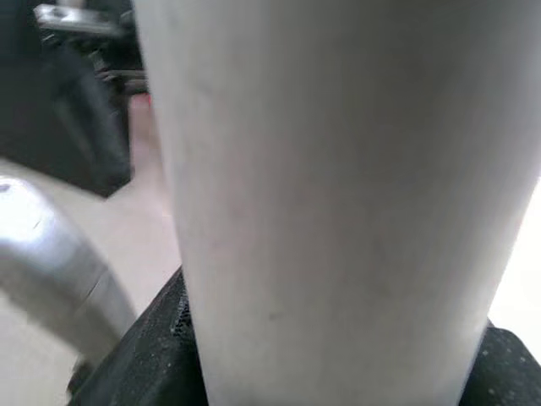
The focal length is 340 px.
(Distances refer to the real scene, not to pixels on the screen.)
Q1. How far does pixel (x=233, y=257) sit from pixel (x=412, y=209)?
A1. Approx. 27 mm.

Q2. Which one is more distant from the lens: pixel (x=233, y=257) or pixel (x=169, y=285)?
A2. Pixel (x=169, y=285).

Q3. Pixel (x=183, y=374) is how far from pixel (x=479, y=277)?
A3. Approx. 52 mm.

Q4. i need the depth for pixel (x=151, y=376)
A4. Approx. 58 mm.

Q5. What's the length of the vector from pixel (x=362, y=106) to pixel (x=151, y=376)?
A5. Approx. 54 mm.

